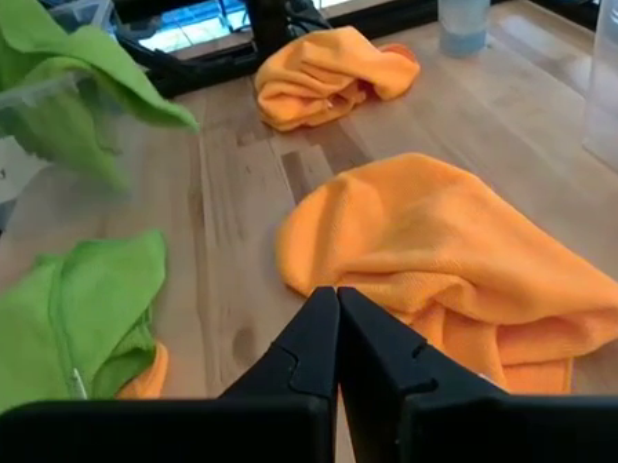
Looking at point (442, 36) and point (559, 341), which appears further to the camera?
point (442, 36)

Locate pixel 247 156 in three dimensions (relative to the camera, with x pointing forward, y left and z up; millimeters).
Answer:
(494, 68, 83)

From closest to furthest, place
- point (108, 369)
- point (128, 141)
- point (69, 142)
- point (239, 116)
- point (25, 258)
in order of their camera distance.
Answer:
point (108, 369), point (69, 142), point (25, 258), point (128, 141), point (239, 116)

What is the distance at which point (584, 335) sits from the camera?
257 mm

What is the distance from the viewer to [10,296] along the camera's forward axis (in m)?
0.305

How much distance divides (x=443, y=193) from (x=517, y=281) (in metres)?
0.110

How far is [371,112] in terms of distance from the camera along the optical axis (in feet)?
1.677

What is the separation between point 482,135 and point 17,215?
0.472 metres

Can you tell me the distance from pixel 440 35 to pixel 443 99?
12.2 centimetres

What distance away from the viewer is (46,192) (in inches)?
16.94

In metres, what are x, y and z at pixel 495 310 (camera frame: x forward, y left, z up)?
(0.267, -0.110, -0.047)

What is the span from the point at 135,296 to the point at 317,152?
0.777 ft

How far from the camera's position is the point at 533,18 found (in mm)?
603

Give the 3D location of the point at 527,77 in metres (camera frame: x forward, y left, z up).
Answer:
(0.501, -0.243, 0.171)

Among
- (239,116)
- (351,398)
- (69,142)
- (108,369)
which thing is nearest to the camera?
(351,398)

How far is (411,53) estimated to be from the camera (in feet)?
1.879

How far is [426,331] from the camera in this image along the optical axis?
27.7 centimetres

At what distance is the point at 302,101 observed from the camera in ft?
1.681

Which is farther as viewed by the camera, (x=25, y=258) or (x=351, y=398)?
(x=25, y=258)

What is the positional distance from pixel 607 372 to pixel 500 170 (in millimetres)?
195

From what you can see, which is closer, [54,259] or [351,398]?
[351,398]

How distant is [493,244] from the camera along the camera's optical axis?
0.296 metres

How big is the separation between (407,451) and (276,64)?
0.527 m
